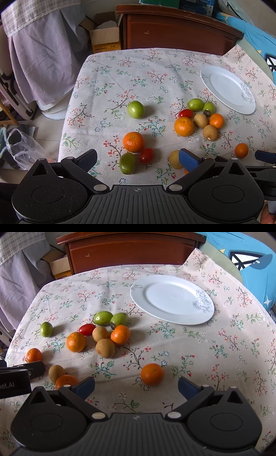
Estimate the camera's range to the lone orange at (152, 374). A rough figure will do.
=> Approximately 15 cm
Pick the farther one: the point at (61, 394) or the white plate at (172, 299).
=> The white plate at (172, 299)
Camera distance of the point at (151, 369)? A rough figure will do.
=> Approximately 16 cm
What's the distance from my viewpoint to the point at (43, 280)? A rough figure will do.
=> Approximately 42 cm
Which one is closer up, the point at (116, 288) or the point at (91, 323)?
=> The point at (91, 323)
